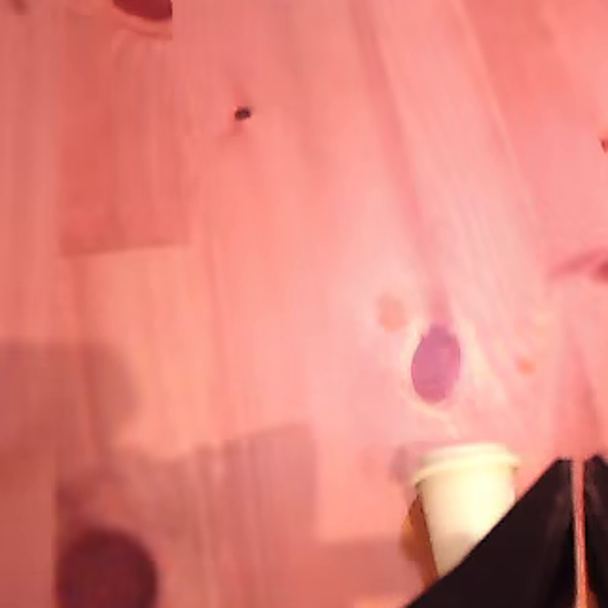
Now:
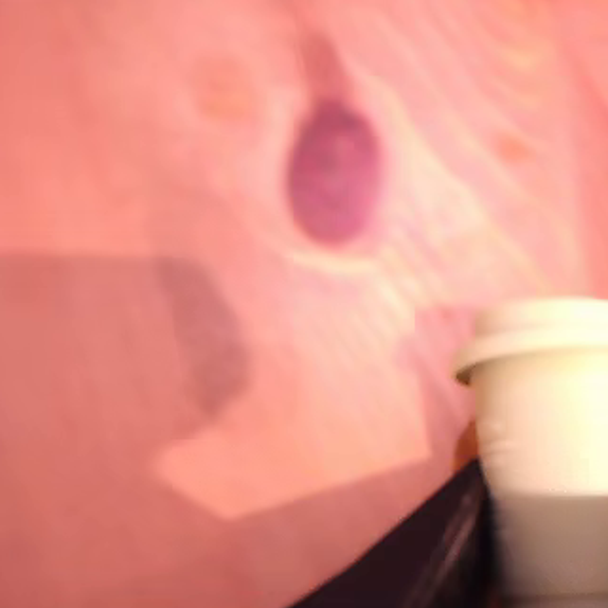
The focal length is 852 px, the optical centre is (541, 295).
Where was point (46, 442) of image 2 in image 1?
[289, 471]
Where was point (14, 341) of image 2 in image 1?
[279, 422]
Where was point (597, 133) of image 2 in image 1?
[571, 365]
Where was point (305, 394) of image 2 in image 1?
[406, 472]
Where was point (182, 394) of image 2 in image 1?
[351, 461]
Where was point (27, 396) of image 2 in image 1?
[283, 449]
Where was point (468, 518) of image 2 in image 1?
on the gripper
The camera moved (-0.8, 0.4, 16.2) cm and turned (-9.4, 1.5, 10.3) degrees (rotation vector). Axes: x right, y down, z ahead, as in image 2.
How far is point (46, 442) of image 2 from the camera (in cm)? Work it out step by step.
Same point in image 1: (289, 471)
Lens distortion: small
With the camera's turn undone = (289, 471) rotated by (9.4, -1.5, -10.3) degrees = (294, 373)
Shift in x = 294 - 46 = 248 px
Pixels from centre = 294 - 541 = -247 px
Depth = (focal length · move right - pixels from centre · move ahead) / shift = (852 · (-0.8) - (-247) · 16.2) / 248 = (-681.6 - (-4001.4)) / 248 = 3319.8 / 248 = 13.4 cm
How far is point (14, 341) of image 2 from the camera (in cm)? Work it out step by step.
Same point in image 1: (279, 422)
Lens distortion: small
With the camera's turn undone = (279, 422) rotated by (9.4, -1.5, -10.3) degrees = (273, 329)
Shift in x = 273 - 14 = 259 px
Pixels from centre = 273 - 541 = -268 px
Depth = (focal length · move right - pixels from centre · move ahead) / shift = (852 · (-0.8) - (-268) · 16.2) / 259 = (-681.6 - (-4341.6)) / 259 = 3660 / 259 = 14.1 cm
